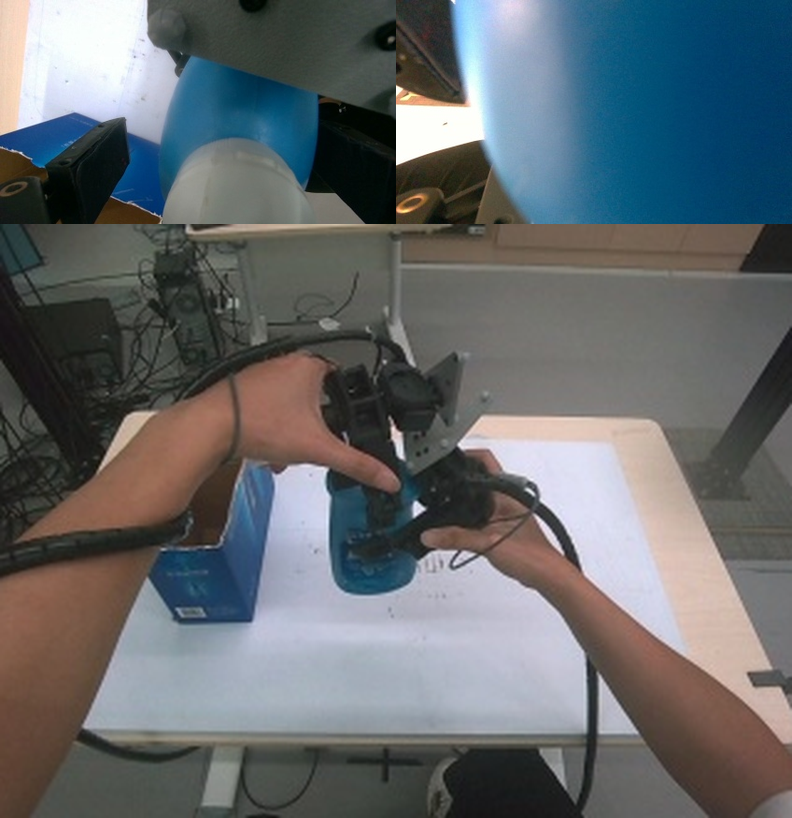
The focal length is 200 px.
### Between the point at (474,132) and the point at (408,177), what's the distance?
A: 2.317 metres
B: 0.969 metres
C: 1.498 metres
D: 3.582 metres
B

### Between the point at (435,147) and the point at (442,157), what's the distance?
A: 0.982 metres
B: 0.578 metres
A

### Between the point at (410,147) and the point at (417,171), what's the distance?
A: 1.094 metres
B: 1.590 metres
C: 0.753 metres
A

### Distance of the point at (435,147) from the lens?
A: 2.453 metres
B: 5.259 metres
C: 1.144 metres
C

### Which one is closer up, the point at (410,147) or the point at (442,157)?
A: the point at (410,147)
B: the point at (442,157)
B

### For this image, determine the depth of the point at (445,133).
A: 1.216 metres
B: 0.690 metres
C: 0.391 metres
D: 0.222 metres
A

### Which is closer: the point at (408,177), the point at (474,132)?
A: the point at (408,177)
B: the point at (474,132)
A

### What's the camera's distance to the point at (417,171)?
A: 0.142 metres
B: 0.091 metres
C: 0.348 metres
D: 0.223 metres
C

